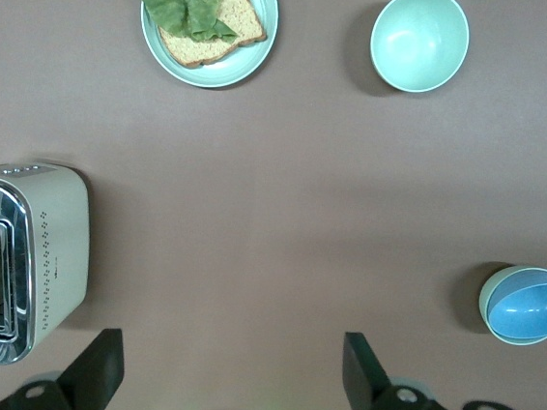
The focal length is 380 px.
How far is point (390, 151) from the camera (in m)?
0.599
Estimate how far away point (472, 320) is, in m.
0.656
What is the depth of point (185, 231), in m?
0.631
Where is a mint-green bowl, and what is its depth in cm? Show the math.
Pixel: (420, 32)
Endpoints: (377, 19), (462, 61)
Apparent size = √((462 - 377)² + (61 - 19)²) = 95 px
True size ≈ 13.4 cm
Distance = focal length × true size / apparent size = 380 × 13.4 / 95 = 53.6 cm
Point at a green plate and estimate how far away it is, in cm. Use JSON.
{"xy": [229, 71], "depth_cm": 56.9}
